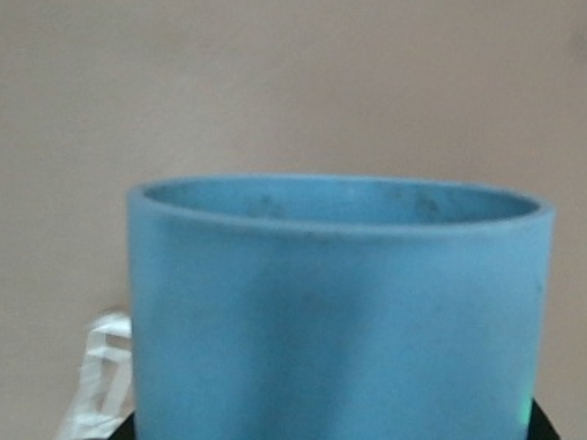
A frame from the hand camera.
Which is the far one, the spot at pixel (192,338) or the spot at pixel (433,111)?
the spot at pixel (433,111)
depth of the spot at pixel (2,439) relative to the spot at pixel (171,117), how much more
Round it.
17 centimetres
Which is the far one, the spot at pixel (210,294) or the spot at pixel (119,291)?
the spot at pixel (119,291)
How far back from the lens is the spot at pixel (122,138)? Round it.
43 centimetres
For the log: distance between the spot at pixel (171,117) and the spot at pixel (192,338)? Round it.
35 centimetres
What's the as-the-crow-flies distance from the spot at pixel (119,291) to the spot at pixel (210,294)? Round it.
43 centimetres
